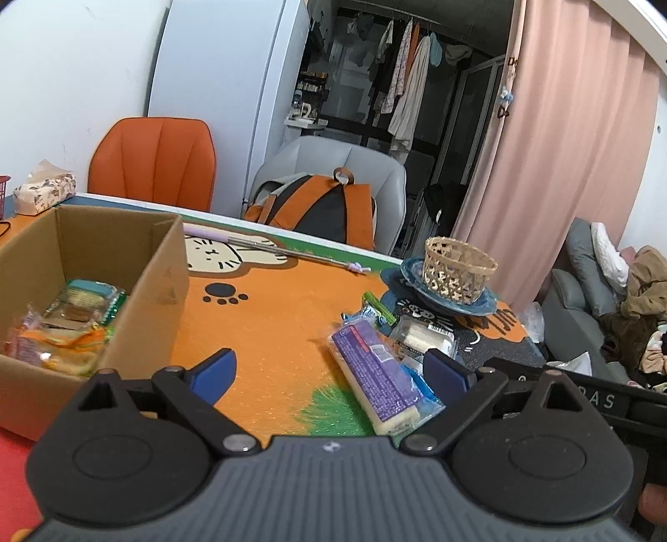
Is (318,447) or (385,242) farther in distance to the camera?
(385,242)

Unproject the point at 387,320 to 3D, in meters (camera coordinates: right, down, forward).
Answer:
(0.062, 0.046, 0.334)

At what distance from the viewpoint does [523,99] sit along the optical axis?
46.01 inches

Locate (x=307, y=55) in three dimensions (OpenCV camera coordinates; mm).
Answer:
(-230, -2173, 2469)

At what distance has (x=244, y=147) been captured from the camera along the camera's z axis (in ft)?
3.33

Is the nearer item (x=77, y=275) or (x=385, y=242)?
(x=77, y=275)

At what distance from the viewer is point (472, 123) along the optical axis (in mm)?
2249

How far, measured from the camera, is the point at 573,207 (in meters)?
1.45

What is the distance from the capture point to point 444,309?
404 millimetres

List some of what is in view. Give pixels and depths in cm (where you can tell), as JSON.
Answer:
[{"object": "long purple-wrapped roll", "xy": [375, 370], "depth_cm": 24.7}, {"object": "tissue pack", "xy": [43, 193]}, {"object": "backpack", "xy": [325, 208], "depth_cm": 77.6}, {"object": "cardboard box", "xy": [163, 267], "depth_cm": 19.6}]

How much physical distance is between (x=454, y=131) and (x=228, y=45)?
2.48 metres

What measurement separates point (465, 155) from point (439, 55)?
3.004ft

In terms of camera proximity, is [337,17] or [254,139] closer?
[254,139]

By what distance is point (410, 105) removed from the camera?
2118 millimetres

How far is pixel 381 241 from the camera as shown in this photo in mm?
800

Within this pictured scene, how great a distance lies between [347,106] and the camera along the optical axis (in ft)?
9.41

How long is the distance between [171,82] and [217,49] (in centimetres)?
21.0

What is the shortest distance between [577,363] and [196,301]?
169.1 centimetres
